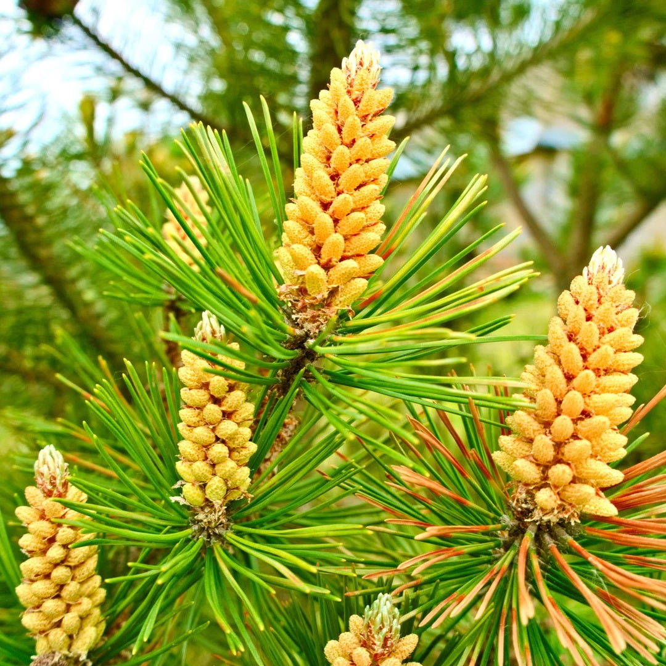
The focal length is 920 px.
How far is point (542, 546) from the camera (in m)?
0.249
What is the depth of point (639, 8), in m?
0.548
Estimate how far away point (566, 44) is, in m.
0.550
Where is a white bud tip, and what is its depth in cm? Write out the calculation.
Position in the image: (51, 472)
Edges: (47, 446), (55, 494)
Size in pixels = √((55 − 47)² + (494 − 446)²) = 49 px
Actual size ≈ 1.3 cm
Depth = focal length × actual size ÷ size in pixels = 920 × 1.3 ÷ 49 = 24.4 cm
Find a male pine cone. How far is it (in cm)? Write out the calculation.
Position in the image: (339, 190)
Edges: (315, 318), (365, 44)
Size in pixels = √((365 − 315)² + (318 − 44)²) = 279 px
Actual size ≈ 7.3 cm
Depth = focal length × actual size ÷ size in pixels = 920 × 7.3 ÷ 279 = 24.1 cm
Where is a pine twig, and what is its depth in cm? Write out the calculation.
Position in the image: (144, 76)
Edges: (71, 19), (221, 130)
Size in pixels = √((221 − 71)² + (130 − 19)²) = 187 px
Actual size ≈ 10.3 cm
Depth = focal length × actual size ÷ size in pixels = 920 × 10.3 ÷ 187 = 50.7 cm
